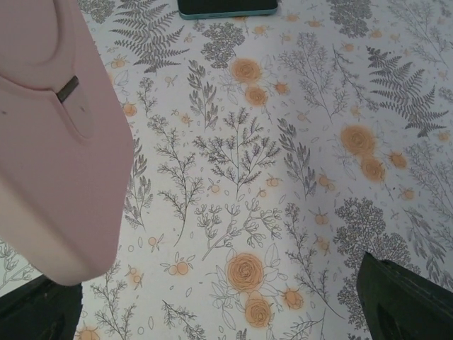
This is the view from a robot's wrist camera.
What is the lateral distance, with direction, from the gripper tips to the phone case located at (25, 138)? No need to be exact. Roughly 4 centimetres to the left for the phone case located at (25, 138).
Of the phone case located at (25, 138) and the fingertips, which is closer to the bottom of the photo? The fingertips are closer to the bottom edge than the phone case located at (25, 138).
